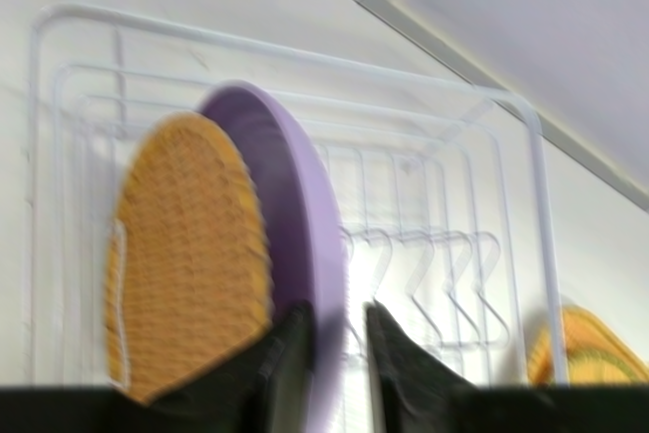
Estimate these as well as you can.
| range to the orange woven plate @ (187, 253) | 20.8 cm. |
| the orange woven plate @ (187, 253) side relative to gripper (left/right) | Left. |
